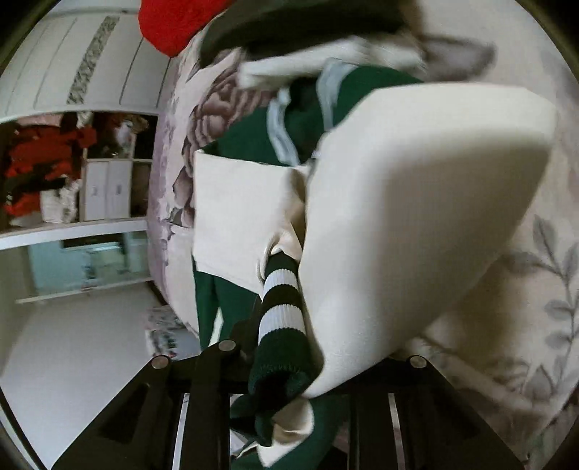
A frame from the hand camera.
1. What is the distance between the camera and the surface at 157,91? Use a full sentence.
The camera's distance to the surface at 157,91 comes out to 1095 millimetres.
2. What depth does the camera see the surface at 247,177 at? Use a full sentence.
In this image, the depth of the surface at 247,177 is roughly 350 millimetres.
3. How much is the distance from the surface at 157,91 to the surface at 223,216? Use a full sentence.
The surface at 223,216 lies at a distance from the surface at 157,91 of about 1494 millimetres.
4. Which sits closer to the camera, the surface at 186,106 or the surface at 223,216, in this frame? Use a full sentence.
In the depth comparison of the surface at 186,106 and the surface at 223,216, the closer one is the surface at 223,216.
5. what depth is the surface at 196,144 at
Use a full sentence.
In this image, the depth of the surface at 196,144 is roughly 528 millimetres.
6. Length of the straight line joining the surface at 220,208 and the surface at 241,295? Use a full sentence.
In the real scene, the surface at 220,208 and the surface at 241,295 are separated by 164 millimetres, point to point.
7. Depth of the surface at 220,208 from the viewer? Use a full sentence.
The depth of the surface at 220,208 is 391 millimetres.
